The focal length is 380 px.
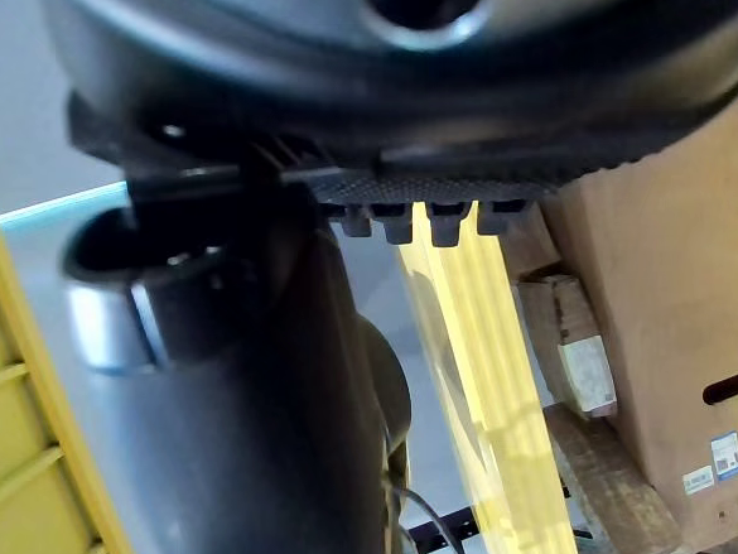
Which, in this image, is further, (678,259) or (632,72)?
(678,259)

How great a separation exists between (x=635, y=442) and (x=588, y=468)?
73mm

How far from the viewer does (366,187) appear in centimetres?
7.6

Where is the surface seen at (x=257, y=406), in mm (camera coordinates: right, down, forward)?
(-16, 19, 55)

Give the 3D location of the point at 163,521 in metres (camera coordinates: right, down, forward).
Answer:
(-0.033, 0.039, 0.061)

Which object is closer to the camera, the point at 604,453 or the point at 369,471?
the point at 369,471

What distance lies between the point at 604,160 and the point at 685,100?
0.01 metres

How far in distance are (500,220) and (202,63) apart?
0.326ft

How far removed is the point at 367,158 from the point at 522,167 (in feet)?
0.09

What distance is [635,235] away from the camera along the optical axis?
461 millimetres

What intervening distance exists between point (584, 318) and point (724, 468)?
0.33m

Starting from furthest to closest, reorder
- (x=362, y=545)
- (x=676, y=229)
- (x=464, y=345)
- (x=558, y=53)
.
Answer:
1. (x=676, y=229)
2. (x=464, y=345)
3. (x=362, y=545)
4. (x=558, y=53)

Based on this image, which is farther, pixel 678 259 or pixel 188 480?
pixel 678 259

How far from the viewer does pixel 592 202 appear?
45.2 centimetres

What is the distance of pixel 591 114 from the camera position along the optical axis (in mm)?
51

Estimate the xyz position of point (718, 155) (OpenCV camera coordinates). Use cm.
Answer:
(42.8, -14.8, 45.2)

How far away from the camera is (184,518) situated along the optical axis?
0.06 m

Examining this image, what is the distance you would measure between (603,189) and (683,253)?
13.8cm

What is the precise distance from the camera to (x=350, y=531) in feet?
0.22

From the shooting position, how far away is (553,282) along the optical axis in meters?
0.47

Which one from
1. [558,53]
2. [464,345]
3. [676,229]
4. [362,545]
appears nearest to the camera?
[558,53]

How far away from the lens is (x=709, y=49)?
0.05 metres

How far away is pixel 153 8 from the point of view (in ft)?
0.15
